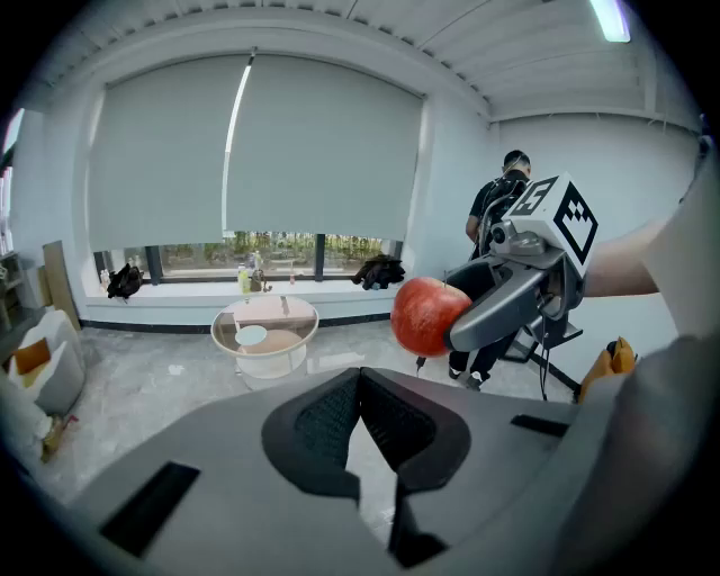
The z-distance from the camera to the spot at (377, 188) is 1.59 m.
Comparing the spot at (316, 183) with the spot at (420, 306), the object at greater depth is the spot at (316, 183).
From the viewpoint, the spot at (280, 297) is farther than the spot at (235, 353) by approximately 0.57 m.
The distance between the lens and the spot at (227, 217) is 1.18 m.
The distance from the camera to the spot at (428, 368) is 1.37 m.
